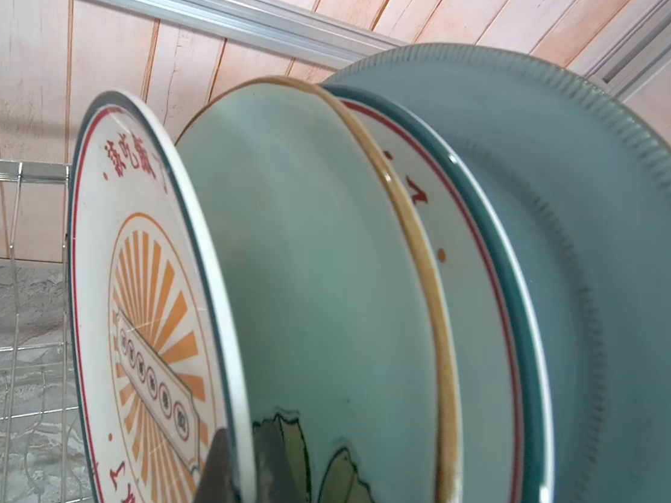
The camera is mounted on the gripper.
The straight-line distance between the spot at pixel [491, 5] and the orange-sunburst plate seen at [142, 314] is 44.4 centimeters.
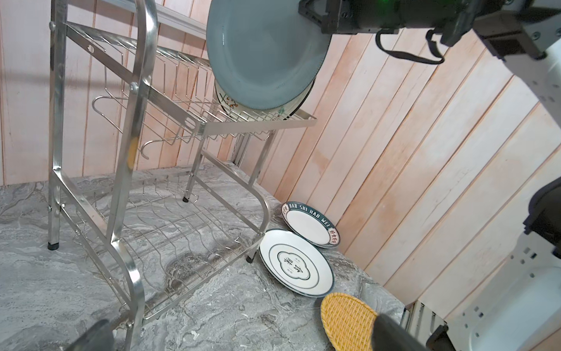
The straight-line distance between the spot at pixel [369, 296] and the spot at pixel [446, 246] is 24.5 centimeters.
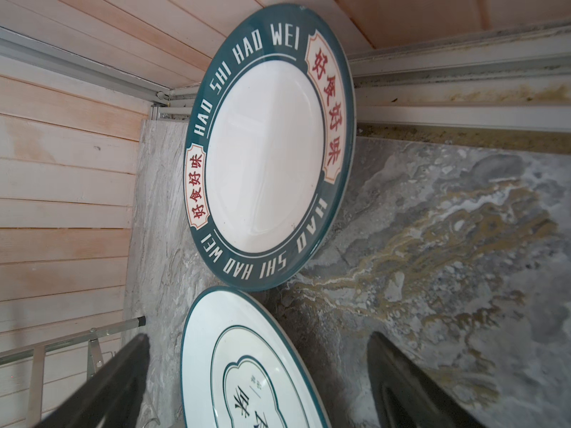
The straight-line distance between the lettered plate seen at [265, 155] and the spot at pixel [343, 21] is 9.9 centimeters.
